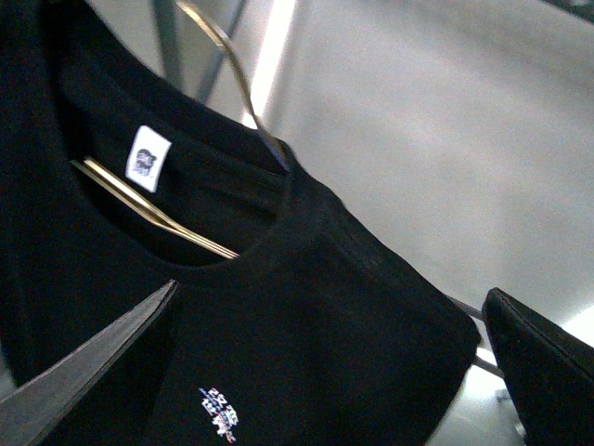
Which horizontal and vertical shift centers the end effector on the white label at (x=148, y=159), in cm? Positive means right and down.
-8.4, -0.5
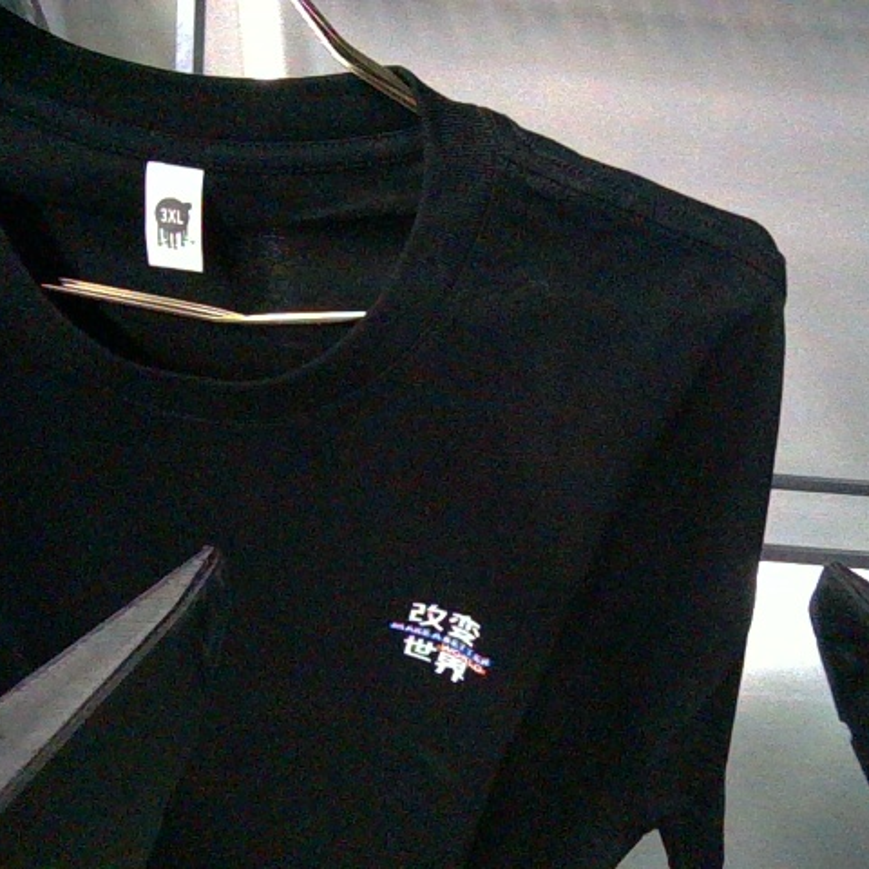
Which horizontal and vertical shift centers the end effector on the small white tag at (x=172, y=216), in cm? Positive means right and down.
-9.8, -1.5
